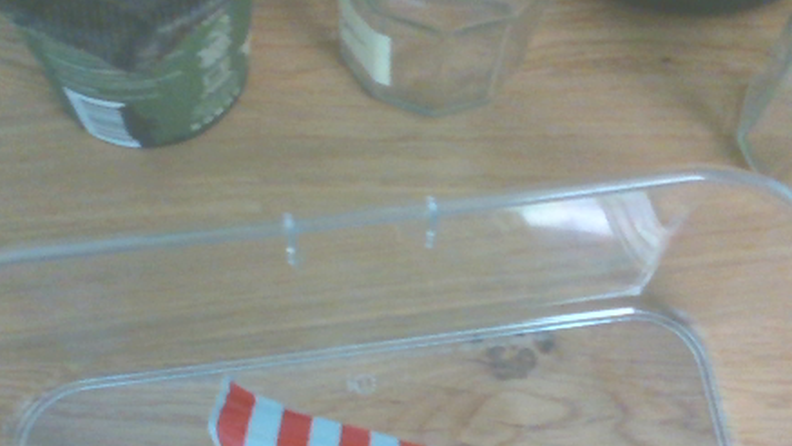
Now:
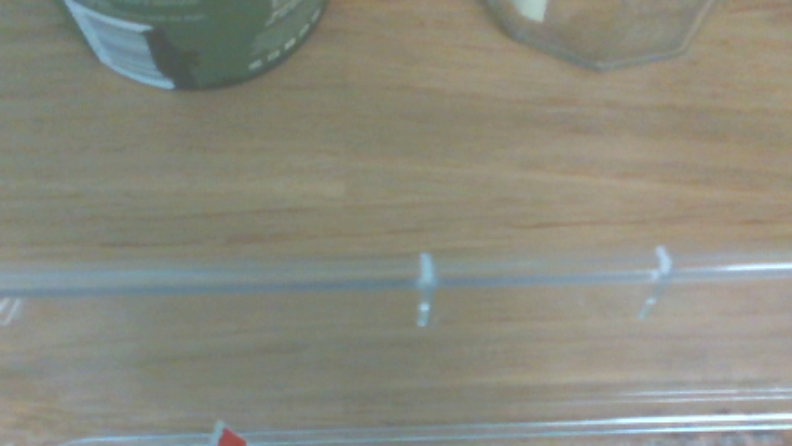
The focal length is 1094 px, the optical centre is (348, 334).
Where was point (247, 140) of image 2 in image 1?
[188, 178]
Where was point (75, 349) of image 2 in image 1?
[73, 324]
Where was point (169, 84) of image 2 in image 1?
[136, 144]
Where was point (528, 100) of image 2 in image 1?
[383, 139]
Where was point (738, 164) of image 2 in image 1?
[532, 173]
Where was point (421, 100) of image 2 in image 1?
[309, 144]
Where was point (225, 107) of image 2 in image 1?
[172, 157]
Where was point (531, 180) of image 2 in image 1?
[388, 193]
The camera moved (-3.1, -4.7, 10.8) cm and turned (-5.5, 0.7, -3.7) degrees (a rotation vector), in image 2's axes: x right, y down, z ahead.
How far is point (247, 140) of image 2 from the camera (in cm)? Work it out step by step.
In image 1: (188, 178)
Lens distortion: small
Corrected for the turn = (188, 178) rotated by (5.5, -0.7, 3.7) degrees = (185, 58)
Parallax in y = 58 - 140 = -82 px
Pixels from centre = 58 - 334 = -276 px
Depth = (focal length * move down - pixels from centre * move ahead) / parallax = (1094 * (-4.7) - (-276) * 10.8) / (-82) = (-5141.8 - (-2980.8)) / (-82) = -2161 / (-82) = 26.4 cm
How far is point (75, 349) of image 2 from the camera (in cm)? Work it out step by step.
In image 1: (73, 324)
Lens distortion: small
Corrected for the turn = (73, 324) rotated by (5.5, -0.7, 3.7) degrees = (62, 200)
Parallax in y = 200 - 349 = -149 px
Pixels from centre = 200 - 334 = -134 px
Depth = (focal length * move down - pixels from centre * move ahead) / parallax = (1094 * (-4.7) - (-134) * 10.8) / (-149) = (-5141.8 - (-1447.2)) / (-149) = -3694.6 / (-149) = 24.8 cm
